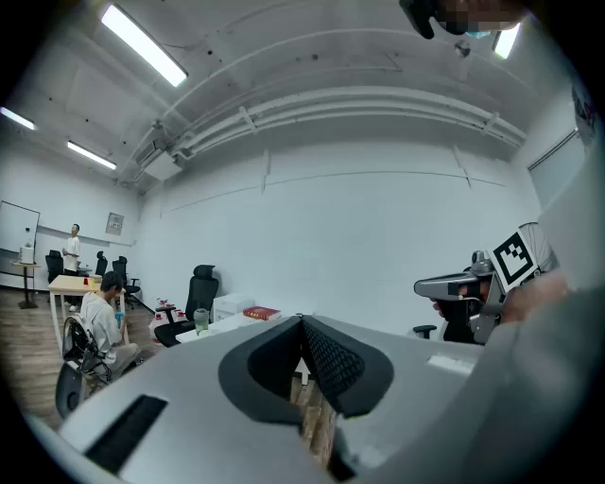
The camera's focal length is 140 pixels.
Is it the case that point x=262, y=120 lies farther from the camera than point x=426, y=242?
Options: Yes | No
Yes
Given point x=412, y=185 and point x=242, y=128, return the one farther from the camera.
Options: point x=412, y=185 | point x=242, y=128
point x=242, y=128
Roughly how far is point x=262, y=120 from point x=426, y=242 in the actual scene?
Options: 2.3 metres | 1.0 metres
2.3 metres
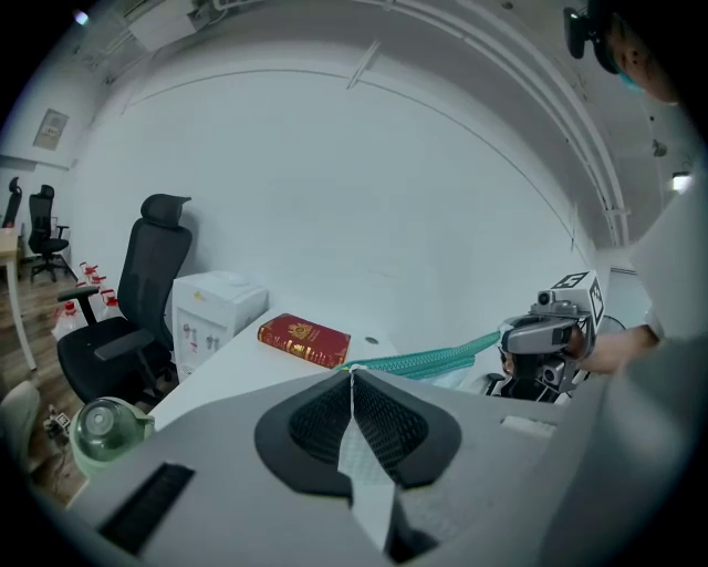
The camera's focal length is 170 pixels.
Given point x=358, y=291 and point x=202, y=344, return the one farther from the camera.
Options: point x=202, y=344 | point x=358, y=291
point x=358, y=291
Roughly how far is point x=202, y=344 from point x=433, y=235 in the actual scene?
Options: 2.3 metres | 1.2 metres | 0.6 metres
1.2 metres
